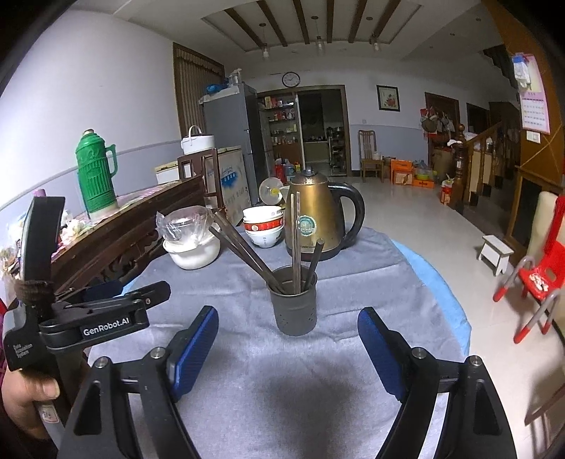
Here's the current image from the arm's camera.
Question: Say which is nearer to the lens: the point at 281,252 or the point at 448,321. Answer in a sentence.
Answer: The nearer to the camera, of the point at 281,252 and the point at 448,321, is the point at 448,321.

Question: what depth is the point at 333,433 at
(Unit: metres) Answer in a sentence.
Answer: The distance between the lens and the point at 333,433 is 0.201 m.

Question: Which one's further back, the point at 183,229 or the point at 137,136? Answer in a sentence.
Answer: Of the point at 183,229 and the point at 137,136, the more distant from the viewpoint is the point at 137,136.

Question: what is distance between the point at 137,136 and the point at 183,229
(Unit: metres) Answer in a sentence.
Answer: The point at 137,136 and the point at 183,229 are 1.786 m apart.

Question: The point at 431,365 is less than 0.05 m from camera, true? (Y/N)
Answer: N

